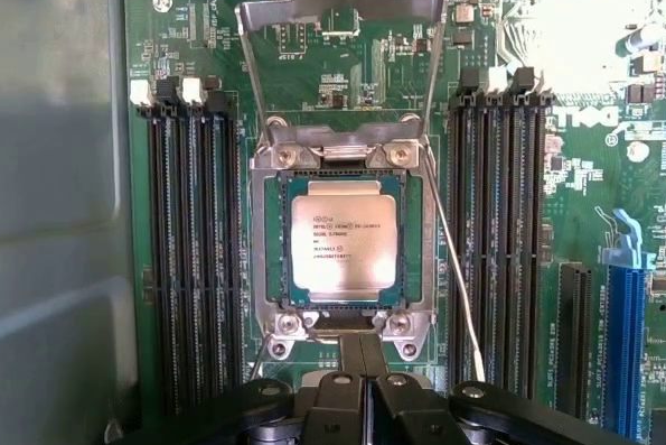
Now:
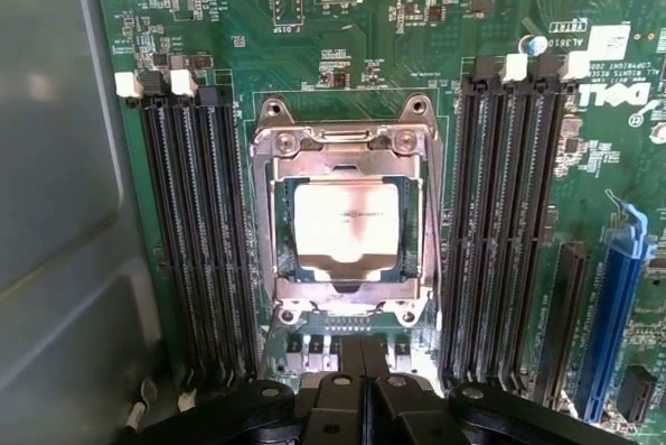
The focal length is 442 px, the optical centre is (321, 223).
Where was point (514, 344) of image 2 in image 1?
[525, 382]
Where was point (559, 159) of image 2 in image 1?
[546, 177]
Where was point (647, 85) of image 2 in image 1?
[616, 108]
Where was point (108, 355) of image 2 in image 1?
[75, 375]
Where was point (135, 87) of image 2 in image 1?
[148, 95]
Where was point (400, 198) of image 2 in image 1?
[397, 211]
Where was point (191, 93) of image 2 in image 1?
[200, 101]
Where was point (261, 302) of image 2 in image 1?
[250, 333]
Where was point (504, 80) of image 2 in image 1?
[488, 91]
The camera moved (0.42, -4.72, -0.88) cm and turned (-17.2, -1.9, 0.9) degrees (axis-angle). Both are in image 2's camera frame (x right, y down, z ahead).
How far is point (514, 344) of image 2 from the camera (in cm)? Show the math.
In image 1: (525, 382)
Lens distortion: small
Corrected for the turn = (525, 382) rotated by (17.2, 1.9, -0.9) degrees = (532, 241)
Disparity in y = 241 - 344 = -103 px
Pixels from centre = 241 - 223 = 18 px
Depth = (focal length · move down - pixels from centre · move ahead) / disparity = (442 · (-4.72) - 18 · (-0.88)) / (-103) = (-2086.24 - (-15.84)) / (-103) = -2070.4 / (-103) = 20.1 cm
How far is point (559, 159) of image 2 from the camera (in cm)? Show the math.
In image 1: (546, 177)
Lens distortion: small
Corrected for the turn = (546, 177) rotated by (17.2, 1.9, -0.9) degrees = (583, 28)
Disparity in y = 28 - 159 = -131 px
Pixels from centre = 28 - 223 = -195 px
Depth = (focal length · move down - pixels from centre · move ahead) / disparity = (442 · (-4.72) - (-195) · (-0.88)) / (-131) = (-2086.24 - 171.6) / (-131) = -2257.84 / (-131) = 17.2 cm
